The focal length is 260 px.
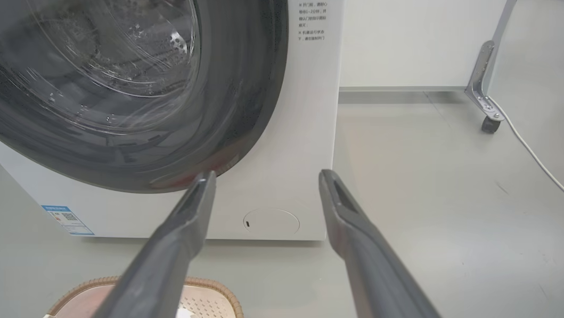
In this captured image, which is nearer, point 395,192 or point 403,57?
point 395,192

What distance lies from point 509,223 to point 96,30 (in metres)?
0.887

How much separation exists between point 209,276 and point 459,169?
735 mm

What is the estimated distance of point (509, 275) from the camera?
1.665 ft

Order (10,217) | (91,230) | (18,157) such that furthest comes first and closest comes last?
(10,217)
(91,230)
(18,157)

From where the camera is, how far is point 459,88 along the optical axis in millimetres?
980

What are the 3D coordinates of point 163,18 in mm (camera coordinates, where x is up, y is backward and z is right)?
(178, -338, -151)

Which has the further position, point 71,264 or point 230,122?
point 71,264

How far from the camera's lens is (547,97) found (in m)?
1.025

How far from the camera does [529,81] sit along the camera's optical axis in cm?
114.5

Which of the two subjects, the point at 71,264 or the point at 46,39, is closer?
the point at 46,39

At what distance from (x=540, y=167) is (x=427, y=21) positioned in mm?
545

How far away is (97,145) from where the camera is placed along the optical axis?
388 mm

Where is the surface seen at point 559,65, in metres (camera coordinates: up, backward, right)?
(0.450, -1.249, 1.337)

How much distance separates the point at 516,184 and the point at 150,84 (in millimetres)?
891

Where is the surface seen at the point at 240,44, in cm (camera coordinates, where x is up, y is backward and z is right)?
(12.8, -30.1, -4.6)

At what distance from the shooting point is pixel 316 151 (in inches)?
16.31

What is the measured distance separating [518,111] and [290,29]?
1087 millimetres

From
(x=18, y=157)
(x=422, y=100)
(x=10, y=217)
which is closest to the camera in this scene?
(x=18, y=157)

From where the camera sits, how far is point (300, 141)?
1.320 ft

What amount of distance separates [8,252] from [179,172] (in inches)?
24.64

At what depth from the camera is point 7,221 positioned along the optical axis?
713 mm

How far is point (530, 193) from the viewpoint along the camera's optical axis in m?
0.667
